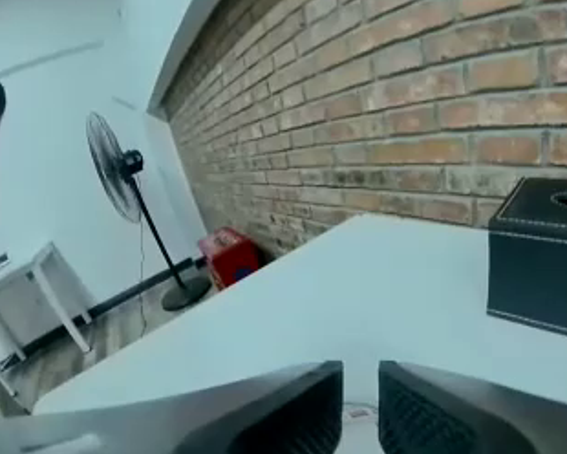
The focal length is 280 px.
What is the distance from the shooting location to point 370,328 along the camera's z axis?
0.832 ft

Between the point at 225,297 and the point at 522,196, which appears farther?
the point at 225,297

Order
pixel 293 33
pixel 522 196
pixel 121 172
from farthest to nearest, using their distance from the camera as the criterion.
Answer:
pixel 121 172
pixel 293 33
pixel 522 196

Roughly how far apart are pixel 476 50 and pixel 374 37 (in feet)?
0.717

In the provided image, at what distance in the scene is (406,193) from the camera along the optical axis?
1.837 ft

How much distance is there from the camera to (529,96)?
275 millimetres

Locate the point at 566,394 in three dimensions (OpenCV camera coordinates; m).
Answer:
(0.182, 0.120, 0.108)

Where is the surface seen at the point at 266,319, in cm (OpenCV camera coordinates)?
(-2.3, 10.9, 32.7)

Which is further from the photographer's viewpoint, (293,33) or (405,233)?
(293,33)

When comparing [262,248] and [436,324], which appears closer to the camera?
[436,324]

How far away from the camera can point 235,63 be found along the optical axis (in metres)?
0.990

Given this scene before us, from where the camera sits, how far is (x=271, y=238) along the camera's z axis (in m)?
1.368

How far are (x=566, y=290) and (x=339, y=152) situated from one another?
0.619 metres

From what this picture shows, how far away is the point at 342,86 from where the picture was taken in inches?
23.26

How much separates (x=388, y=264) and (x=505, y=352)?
194 mm

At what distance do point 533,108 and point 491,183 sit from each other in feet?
0.486

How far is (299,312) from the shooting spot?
32.1 centimetres

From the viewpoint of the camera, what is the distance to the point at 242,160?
127.0 centimetres

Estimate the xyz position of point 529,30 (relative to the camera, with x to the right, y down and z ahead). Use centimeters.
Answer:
(32.4, -28.5, 23.5)

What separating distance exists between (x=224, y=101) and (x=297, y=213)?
0.621 metres

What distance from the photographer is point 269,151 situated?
1.014 meters

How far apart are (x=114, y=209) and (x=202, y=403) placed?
2.719m

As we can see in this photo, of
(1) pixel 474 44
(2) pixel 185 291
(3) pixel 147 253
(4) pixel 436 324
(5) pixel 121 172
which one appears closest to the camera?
(4) pixel 436 324
